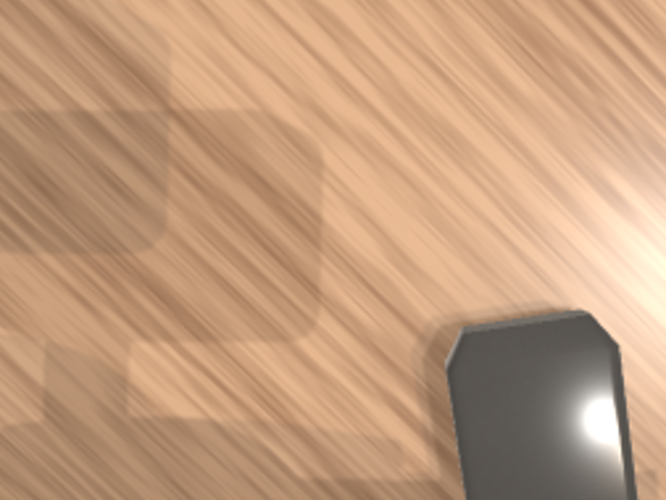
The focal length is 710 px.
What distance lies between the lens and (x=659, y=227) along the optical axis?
12.5 cm

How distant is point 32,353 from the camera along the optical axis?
0.143m

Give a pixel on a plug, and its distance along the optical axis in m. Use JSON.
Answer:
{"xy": [546, 453], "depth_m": 0.114}

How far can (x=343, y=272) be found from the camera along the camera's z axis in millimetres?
134

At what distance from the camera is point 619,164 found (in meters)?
0.126

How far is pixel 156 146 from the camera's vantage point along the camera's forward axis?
5.47 inches

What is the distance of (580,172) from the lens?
0.127 meters

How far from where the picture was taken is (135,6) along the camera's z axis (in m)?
0.139
